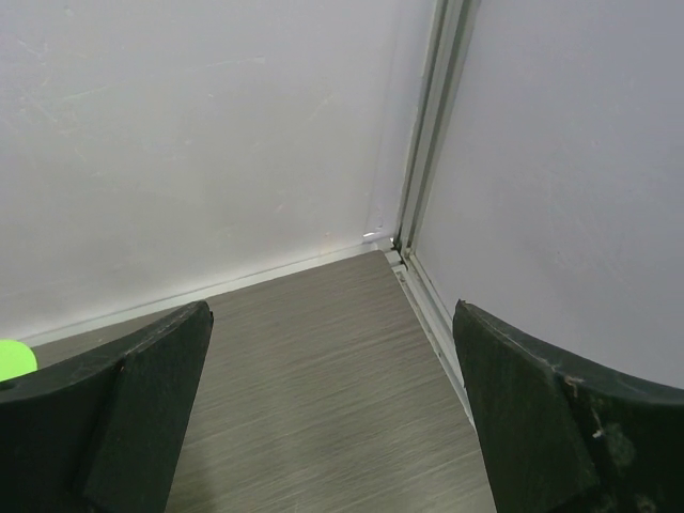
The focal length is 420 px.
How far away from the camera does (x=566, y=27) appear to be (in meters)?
0.318

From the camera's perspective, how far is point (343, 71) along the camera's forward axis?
0.445 m

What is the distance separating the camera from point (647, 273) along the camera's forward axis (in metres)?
0.311

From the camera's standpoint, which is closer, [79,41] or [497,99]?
[79,41]

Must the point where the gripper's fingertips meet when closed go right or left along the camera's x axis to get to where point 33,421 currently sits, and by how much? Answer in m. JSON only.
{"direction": "left", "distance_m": 0.044}

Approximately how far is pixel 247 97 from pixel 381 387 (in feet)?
1.259

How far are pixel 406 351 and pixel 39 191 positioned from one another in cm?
47.5

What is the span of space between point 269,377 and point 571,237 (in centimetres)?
39.0

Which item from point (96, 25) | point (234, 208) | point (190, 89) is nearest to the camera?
point (96, 25)

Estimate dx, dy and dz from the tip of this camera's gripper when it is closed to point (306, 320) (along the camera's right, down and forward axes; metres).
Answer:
(-0.041, 0.067, 0.455)

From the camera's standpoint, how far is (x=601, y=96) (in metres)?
0.307

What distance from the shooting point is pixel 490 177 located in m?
0.465

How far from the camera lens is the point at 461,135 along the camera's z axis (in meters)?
0.496

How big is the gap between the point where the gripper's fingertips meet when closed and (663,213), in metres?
0.271

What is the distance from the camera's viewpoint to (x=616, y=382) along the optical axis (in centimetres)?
7.7

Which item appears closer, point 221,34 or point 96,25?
point 96,25

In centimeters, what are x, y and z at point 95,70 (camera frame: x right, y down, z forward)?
(-21.1, -16.8, 36.4)

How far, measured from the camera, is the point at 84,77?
0.366 metres

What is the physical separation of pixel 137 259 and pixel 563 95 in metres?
0.518

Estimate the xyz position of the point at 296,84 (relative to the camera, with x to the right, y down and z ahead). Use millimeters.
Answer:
(-42, -185, 439)

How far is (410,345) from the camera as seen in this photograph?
1.909 ft

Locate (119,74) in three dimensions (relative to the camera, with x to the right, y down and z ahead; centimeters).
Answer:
(-19.5, -16.8, 37.3)

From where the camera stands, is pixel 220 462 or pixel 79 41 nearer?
pixel 79 41

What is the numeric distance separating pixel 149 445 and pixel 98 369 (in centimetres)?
2.9

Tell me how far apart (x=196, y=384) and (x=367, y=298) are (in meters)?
0.499

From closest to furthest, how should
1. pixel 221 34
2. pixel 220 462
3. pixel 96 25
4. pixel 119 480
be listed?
pixel 119 480
pixel 96 25
pixel 221 34
pixel 220 462

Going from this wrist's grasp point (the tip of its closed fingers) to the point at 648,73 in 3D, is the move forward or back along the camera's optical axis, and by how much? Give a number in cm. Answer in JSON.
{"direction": "forward", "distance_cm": 12.1}
